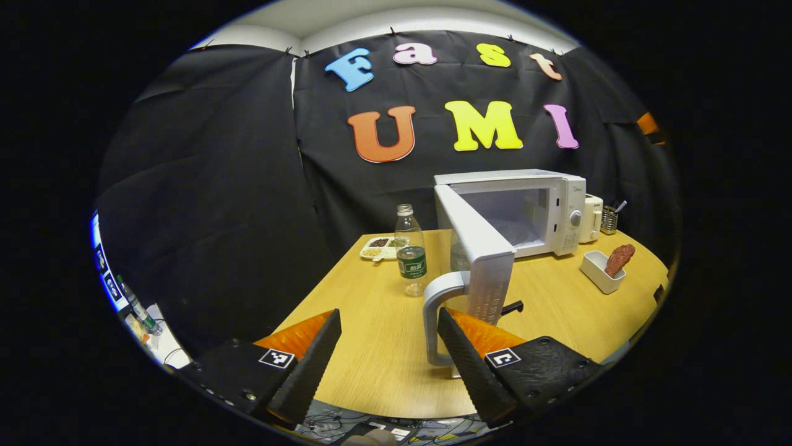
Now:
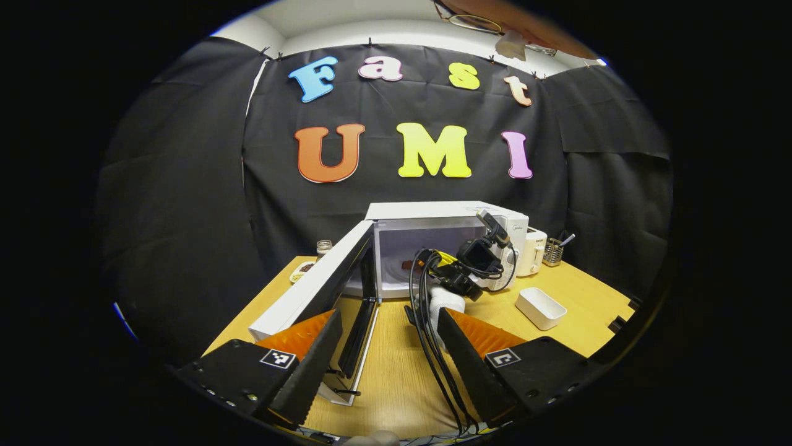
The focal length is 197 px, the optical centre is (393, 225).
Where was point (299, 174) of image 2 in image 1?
[359, 157]
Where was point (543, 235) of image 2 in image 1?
[599, 200]
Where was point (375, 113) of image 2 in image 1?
[421, 95]
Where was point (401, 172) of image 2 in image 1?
[457, 147]
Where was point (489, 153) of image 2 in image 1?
[536, 125]
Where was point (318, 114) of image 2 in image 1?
[365, 100]
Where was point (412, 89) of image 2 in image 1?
[450, 70]
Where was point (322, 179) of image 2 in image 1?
[382, 159]
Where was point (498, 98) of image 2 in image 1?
[531, 74]
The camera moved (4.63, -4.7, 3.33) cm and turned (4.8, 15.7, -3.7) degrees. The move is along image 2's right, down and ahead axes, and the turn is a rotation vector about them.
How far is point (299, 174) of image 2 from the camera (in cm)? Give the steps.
Match in image 1: (359, 157)
Lens distortion: too large to triangulate
Depth ≈ 75.6 cm
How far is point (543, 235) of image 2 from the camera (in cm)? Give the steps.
Match in image 1: (599, 200)
Lens distortion: too large to triangulate
Depth ≈ 48.6 cm
